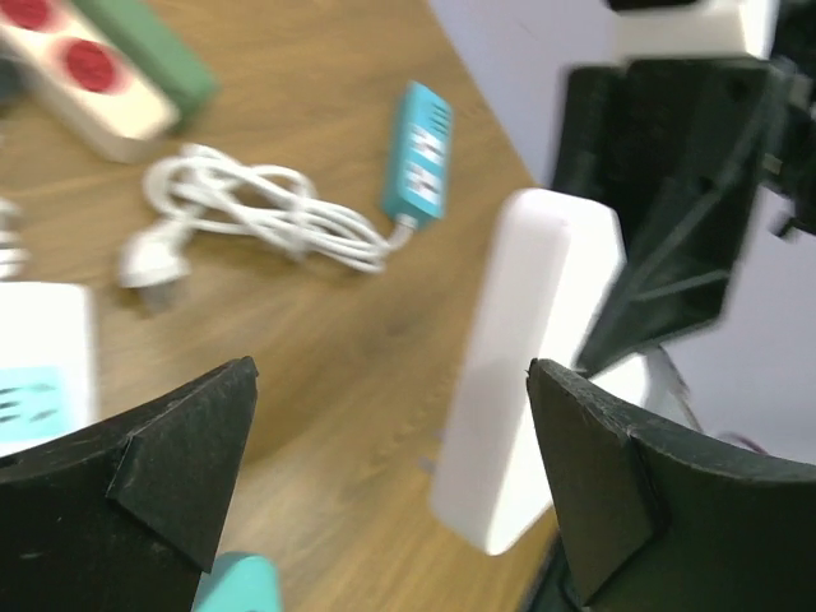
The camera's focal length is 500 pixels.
<question>Hey, is the small teal adapter within 8in of your fingertips right now? Answer yes or no.</question>
<answer>No</answer>
